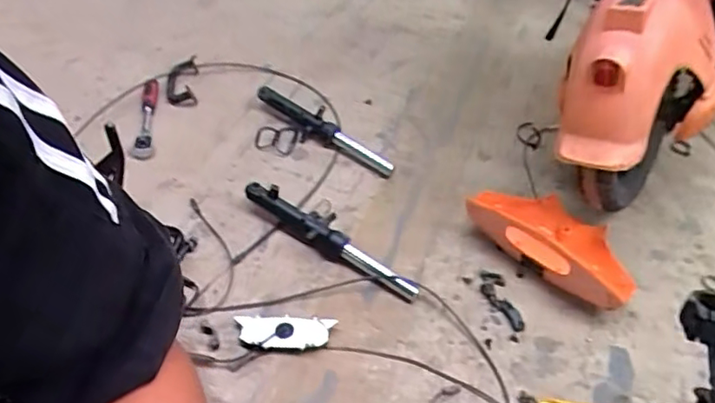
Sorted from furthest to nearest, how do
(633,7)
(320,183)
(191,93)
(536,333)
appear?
(191,93)
(320,183)
(536,333)
(633,7)

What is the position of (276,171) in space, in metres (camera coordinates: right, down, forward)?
(-0.145, -0.054, 1.063)

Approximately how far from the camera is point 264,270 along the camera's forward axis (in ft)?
3.066

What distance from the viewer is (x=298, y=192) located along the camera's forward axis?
1.029 m

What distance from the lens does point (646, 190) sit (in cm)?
107.9

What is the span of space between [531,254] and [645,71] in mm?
309

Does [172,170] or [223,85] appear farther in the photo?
[223,85]

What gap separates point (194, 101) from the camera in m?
1.171

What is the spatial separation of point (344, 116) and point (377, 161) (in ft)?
0.501

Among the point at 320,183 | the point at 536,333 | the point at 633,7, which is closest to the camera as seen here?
the point at 633,7

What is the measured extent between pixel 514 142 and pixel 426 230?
0.929 ft

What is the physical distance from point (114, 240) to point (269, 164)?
76.0cm

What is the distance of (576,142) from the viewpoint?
854 millimetres

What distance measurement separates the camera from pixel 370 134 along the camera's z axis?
113.7 cm

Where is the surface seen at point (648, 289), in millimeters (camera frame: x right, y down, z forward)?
(469, 142, 957)

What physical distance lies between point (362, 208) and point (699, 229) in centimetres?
60.3

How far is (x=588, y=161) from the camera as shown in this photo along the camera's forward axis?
84.9cm

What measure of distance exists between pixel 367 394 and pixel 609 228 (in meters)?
0.518

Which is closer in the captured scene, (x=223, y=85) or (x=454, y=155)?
(x=454, y=155)

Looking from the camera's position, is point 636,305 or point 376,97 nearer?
point 636,305

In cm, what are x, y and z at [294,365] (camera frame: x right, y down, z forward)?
(-8.9, 23.1, 83.7)

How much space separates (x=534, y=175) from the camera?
106.0 cm

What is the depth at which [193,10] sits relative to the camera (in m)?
1.341
